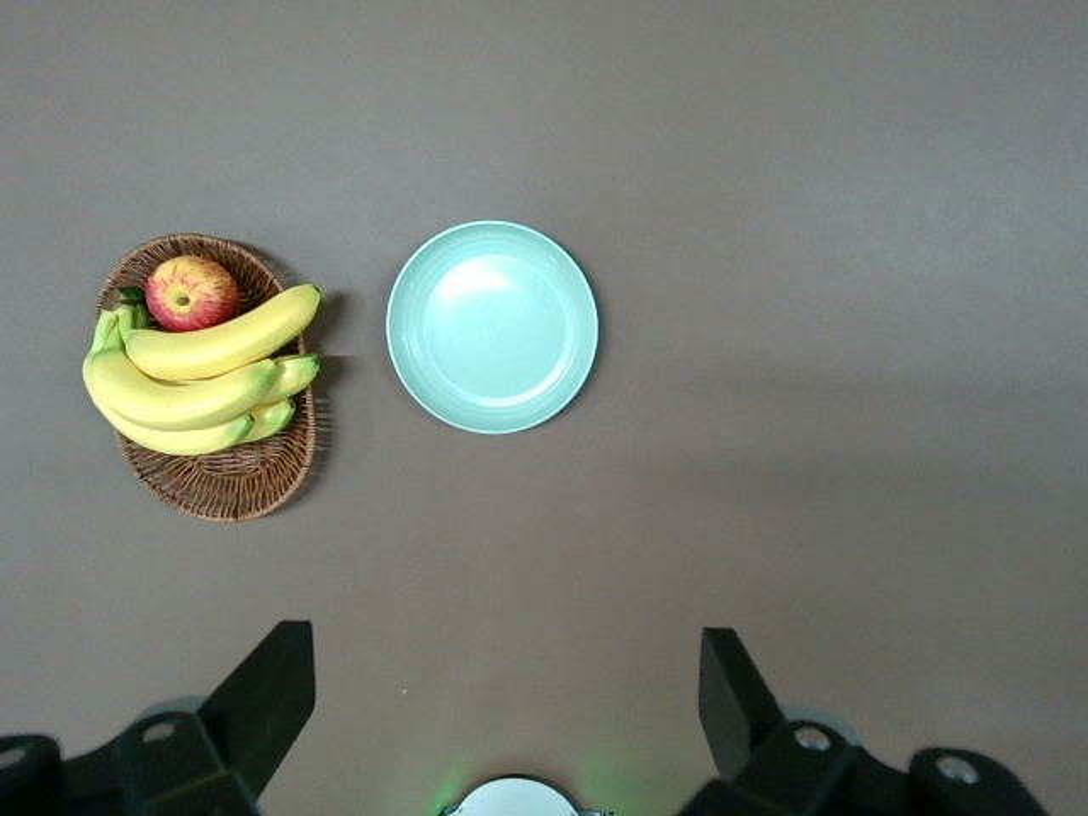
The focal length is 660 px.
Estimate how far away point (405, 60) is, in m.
0.595
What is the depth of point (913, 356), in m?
0.628
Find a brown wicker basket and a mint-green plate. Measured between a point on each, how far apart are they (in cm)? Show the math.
Brown wicker basket: pixel (240, 483), depth ≈ 66.9 cm
Mint-green plate: pixel (493, 310), depth ≈ 63.1 cm
Offset in the image plane ≈ 31.2 cm
Depth offset = 66.9 − 63.1 = 3.8 cm
Distance = √(offset in the image plane² + depth offset²) = √(31.2² + 3.8²) = 31.4 cm
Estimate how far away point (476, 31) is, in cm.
58.8
